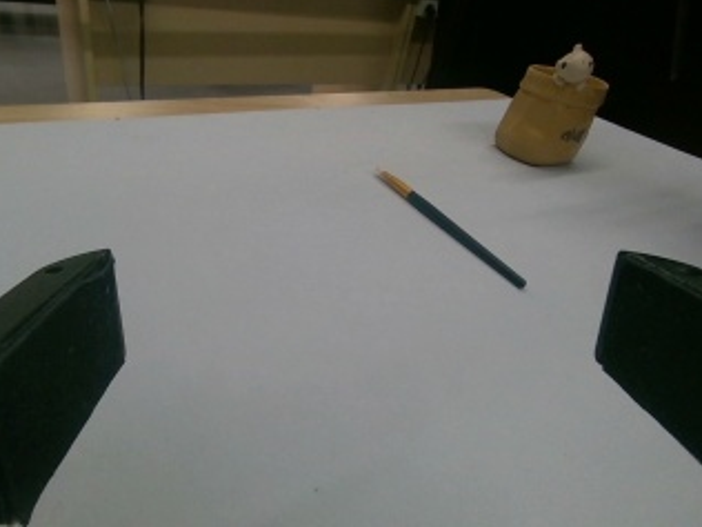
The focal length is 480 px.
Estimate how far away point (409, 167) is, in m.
0.403
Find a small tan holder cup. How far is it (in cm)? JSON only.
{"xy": [549, 116], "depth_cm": 42.8}
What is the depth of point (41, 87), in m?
2.289
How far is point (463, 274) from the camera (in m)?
0.284
